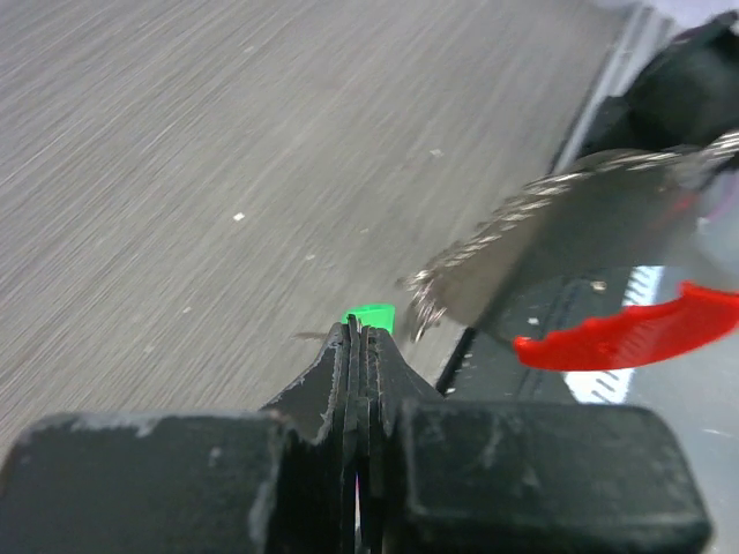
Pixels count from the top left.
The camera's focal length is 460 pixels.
### What's the camera's distance to the point at (549,143) in centimetres? Use a full sentence.
The distance from the camera to the point at (549,143) is 44.7 centimeters.

### Which object, the point at (476,79) or the point at (632,251), has more distance to the camera? Use a full sentence.
Comparing the point at (632,251) and the point at (476,79), the more distant object is the point at (476,79).

### Guess how far the point at (141,263) is from the lens. I need it in centimetres. Use a full sentence.
From the lens, the point at (141,263) is about 31.1 centimeters away.

### Give the depth of the point at (196,199) relative to the camera. I need it in centimetres. Use a full sentence.
The distance between the lens and the point at (196,199) is 33.9 centimeters.

### 10 centimeters: is the point at (530,351) farther than that from the camera?
Yes

### Q: distance between the point at (530,351) and the point at (443,158) in centimetres? Reply in plain English.
Straight-line distance, the point at (530,351) to the point at (443,158): 23.0 centimeters.

### How much distance separates the camera from the point at (443,158) in centimetres? Use a full sentence.
Looking through the camera, the point at (443,158) is about 40.8 centimeters away.

### If you measured straight from the point at (549,143) to the point at (632,251) with a ruler, what would you get in centimetres? Use a full sentence.
Taking depth into account, the point at (549,143) and the point at (632,251) are 33.5 centimeters apart.

